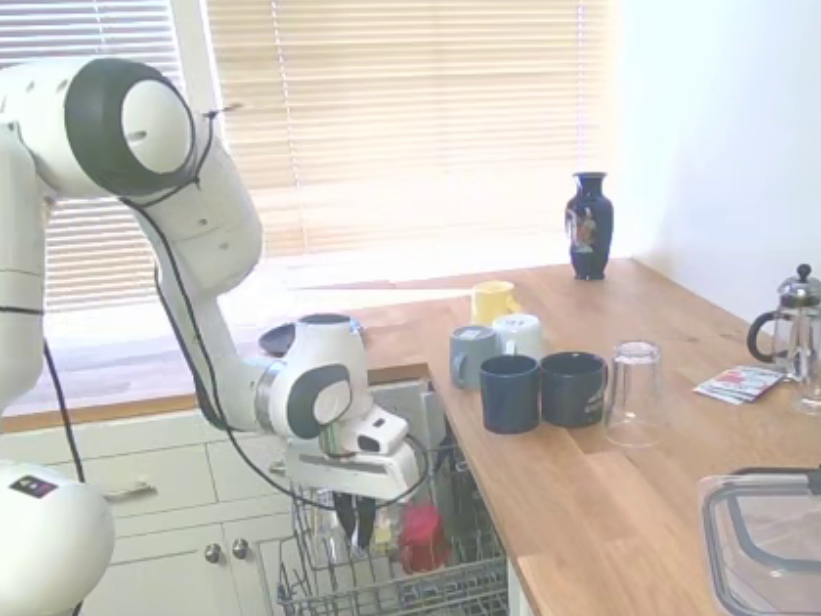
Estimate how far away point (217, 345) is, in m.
0.904
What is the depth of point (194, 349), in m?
0.882
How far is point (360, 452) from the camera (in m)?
1.011
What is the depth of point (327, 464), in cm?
105.9
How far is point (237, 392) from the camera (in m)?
0.911
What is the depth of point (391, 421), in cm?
102.9
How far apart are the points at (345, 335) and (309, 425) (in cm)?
13.1
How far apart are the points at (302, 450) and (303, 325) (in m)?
0.202
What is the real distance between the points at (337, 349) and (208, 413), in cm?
17.4
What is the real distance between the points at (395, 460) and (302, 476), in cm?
16.7
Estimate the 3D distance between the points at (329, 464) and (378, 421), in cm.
10.2
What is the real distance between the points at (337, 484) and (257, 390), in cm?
21.8
